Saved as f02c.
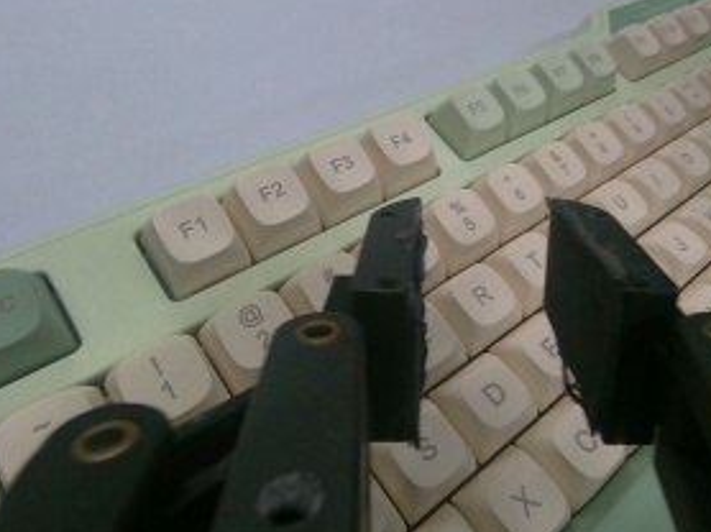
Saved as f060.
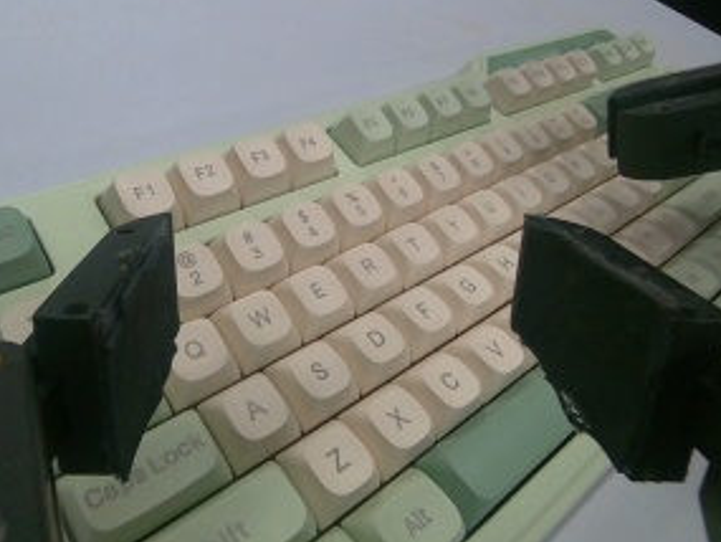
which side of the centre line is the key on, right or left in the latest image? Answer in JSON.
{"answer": "left"}
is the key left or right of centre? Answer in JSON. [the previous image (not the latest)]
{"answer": "left"}
